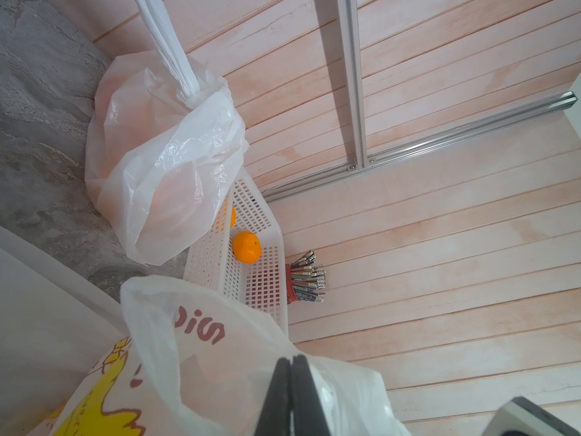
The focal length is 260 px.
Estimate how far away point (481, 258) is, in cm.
66.0
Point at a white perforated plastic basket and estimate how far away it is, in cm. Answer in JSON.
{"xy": [254, 283], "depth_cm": 61.9}
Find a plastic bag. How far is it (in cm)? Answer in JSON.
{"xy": [166, 143], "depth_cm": 24.8}
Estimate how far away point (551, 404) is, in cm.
54.9
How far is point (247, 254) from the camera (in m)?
0.588
